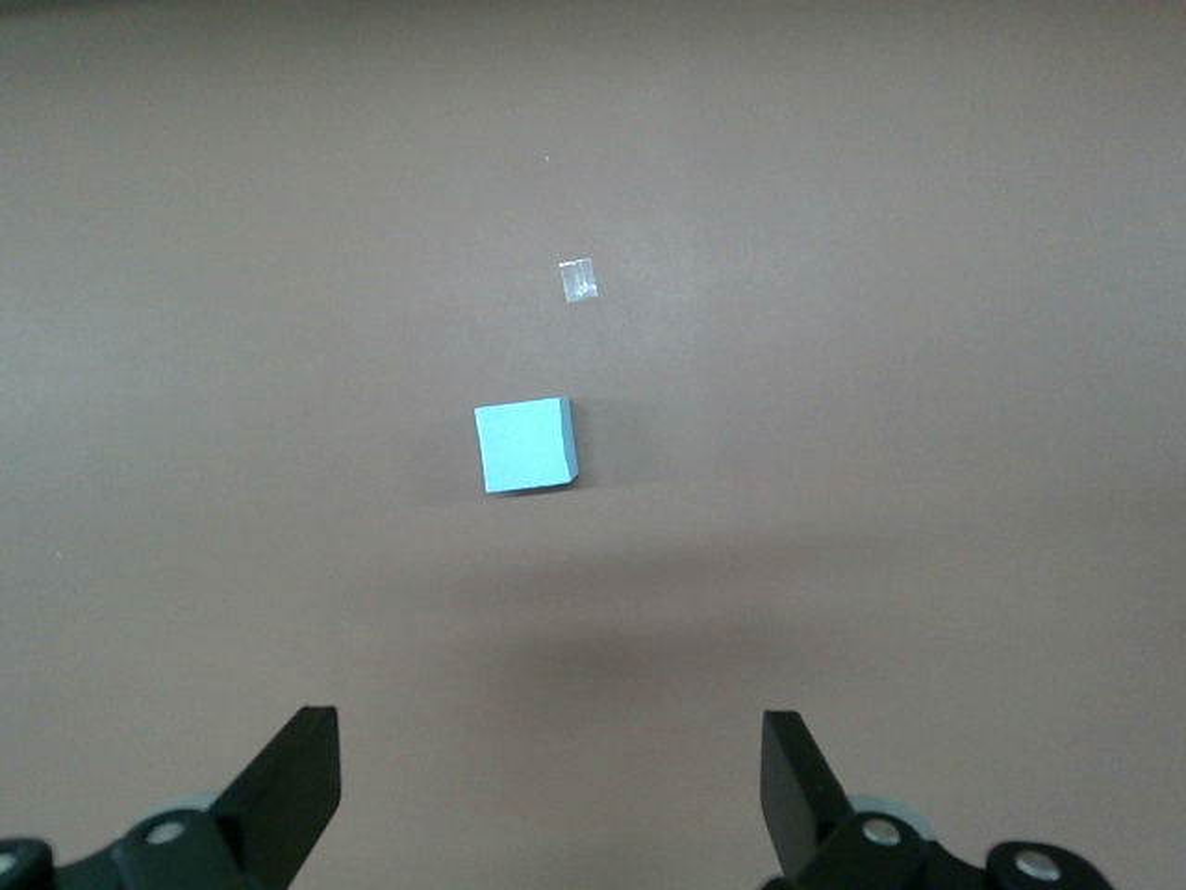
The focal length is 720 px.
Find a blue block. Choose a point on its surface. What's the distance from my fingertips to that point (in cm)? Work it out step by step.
Where the fingertips would meet: pixel (553, 724), depth ≈ 16.4 cm
Blue block: pixel (525, 449), depth ≈ 50.2 cm
Forward = object depth - fingertip depth = 50.2 - 16.4 = 33.8 cm
Right of the fingertips ≈ -4.1 cm
Down from the fingertips ≈ -6.5 cm
Total distance = √(forward² + right² + down²) = √(33.8² + (-4.1)² + (-6.5)²) = 34.7 cm
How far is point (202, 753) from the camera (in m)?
0.59
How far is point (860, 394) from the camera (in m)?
0.54
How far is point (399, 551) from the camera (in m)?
0.56
